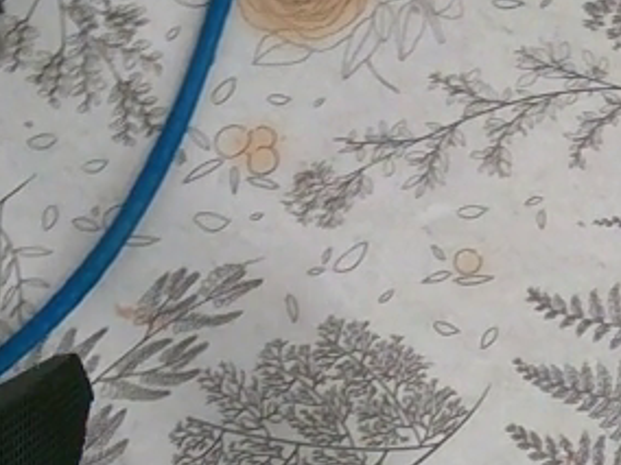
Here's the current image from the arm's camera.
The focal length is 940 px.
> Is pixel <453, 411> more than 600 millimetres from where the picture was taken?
No.
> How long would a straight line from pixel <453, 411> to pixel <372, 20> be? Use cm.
~11.1 centimetres.
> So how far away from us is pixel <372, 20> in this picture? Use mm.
~266 millimetres.
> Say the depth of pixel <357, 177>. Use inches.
~10.2 inches.
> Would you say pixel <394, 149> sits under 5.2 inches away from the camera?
No.
